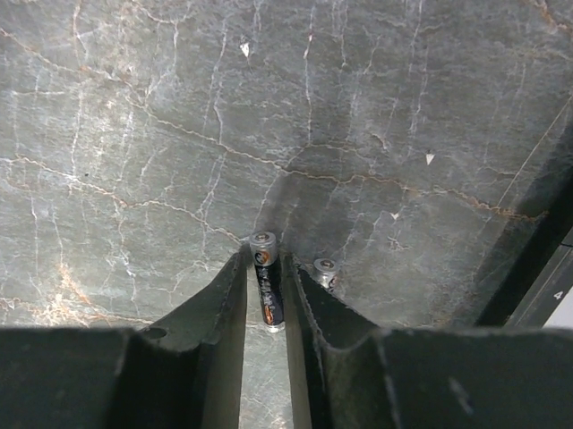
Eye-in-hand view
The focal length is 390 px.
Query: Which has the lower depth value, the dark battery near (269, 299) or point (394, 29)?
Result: Point (394, 29) is in front.
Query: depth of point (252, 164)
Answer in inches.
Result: Approximately 5.3 inches.
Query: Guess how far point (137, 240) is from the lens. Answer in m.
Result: About 0.147 meters.
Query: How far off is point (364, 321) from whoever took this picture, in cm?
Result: It's about 8.4 centimeters away.
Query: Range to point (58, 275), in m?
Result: Around 0.153 meters.
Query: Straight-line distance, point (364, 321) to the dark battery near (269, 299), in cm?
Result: Around 7.4 centimeters, point to point.
